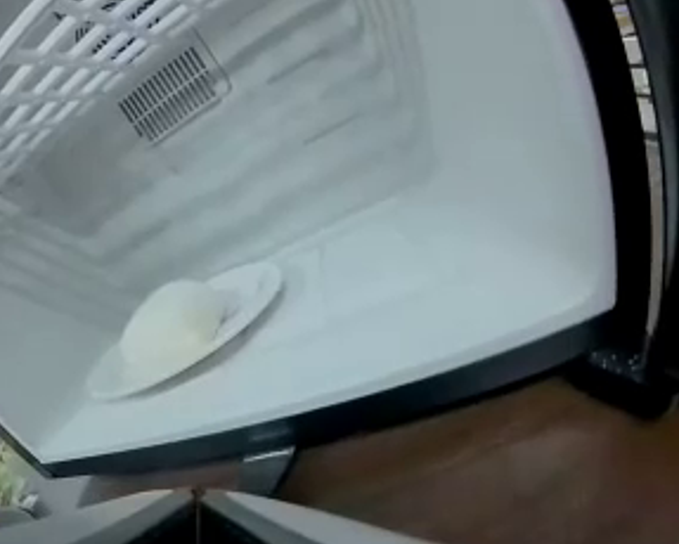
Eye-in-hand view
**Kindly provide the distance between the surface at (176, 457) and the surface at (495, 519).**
Roughly 176 mm

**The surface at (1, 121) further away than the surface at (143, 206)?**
No

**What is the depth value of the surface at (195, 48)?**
Roughly 268 mm

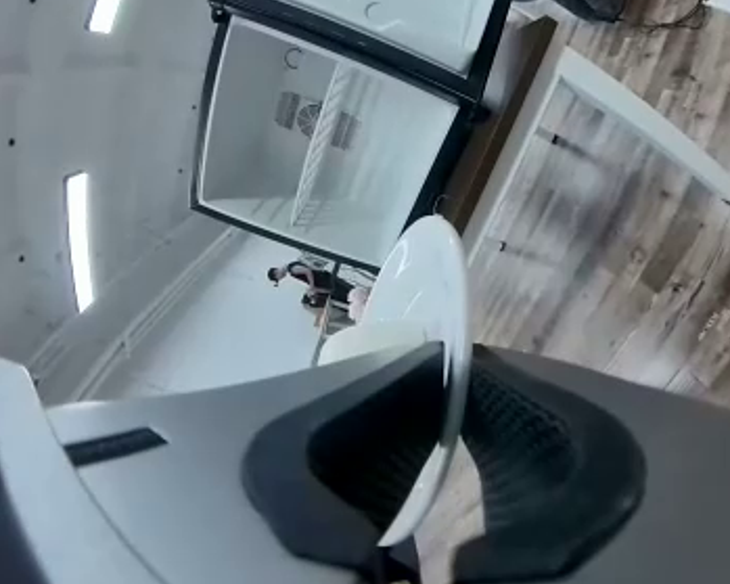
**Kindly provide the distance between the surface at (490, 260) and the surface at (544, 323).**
Roughly 699 mm

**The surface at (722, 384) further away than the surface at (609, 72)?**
No

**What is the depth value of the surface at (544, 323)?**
Roughly 1249 mm

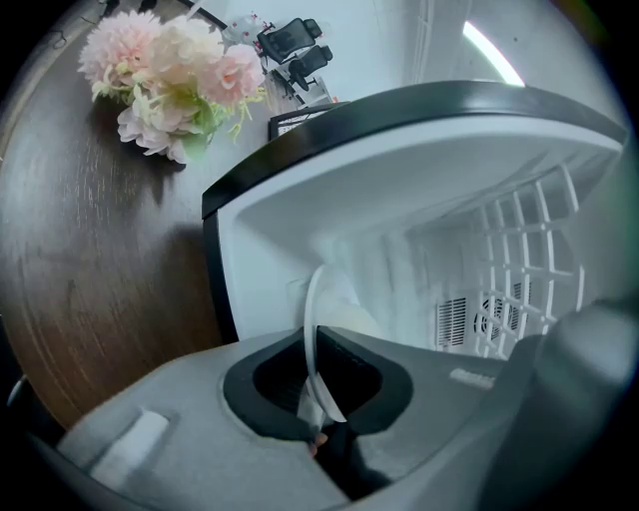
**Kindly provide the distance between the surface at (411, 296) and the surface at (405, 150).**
Roughly 237 mm

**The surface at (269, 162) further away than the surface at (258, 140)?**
No

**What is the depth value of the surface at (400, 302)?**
Roughly 223 mm

